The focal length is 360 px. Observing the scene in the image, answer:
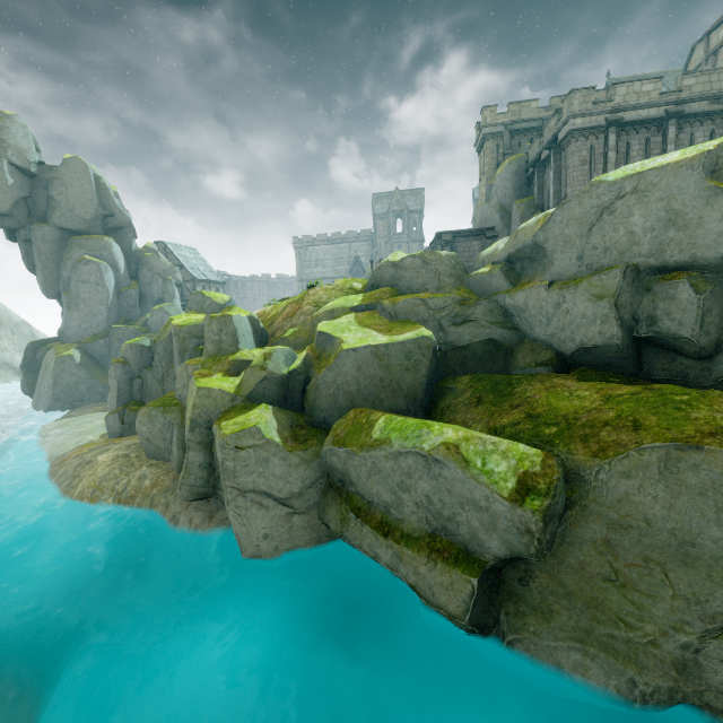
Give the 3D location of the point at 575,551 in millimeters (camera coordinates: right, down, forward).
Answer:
(4460, 3966, 7531)

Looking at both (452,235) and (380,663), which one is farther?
(452,235)

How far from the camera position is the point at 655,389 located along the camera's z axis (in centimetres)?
898

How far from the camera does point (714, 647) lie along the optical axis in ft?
20.5

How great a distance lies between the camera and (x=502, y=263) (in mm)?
14398

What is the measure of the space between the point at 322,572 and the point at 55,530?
39.8 feet

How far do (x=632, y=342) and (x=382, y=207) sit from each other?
6570cm

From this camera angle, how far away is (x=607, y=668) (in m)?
6.85

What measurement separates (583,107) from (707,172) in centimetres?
1503

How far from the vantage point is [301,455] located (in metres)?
11.5

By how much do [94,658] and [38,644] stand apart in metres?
4.36

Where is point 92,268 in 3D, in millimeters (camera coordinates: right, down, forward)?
(-27344, -9458, 36688)

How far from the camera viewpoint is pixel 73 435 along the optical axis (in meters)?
24.3

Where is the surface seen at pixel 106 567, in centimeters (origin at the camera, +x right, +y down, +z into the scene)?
(-974, 789, 1383)

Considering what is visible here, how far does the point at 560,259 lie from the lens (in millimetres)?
11789

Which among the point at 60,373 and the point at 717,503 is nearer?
the point at 717,503

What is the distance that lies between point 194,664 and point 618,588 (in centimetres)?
1011

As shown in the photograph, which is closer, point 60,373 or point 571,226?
point 571,226

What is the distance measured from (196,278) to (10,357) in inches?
1333

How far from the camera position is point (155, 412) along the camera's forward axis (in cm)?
1636

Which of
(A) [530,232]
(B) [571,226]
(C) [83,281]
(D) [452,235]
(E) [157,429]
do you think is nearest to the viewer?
(B) [571,226]

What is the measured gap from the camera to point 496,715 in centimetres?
755

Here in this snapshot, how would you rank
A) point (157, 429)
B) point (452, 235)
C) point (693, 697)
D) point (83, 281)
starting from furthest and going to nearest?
point (83, 281) → point (452, 235) → point (157, 429) → point (693, 697)
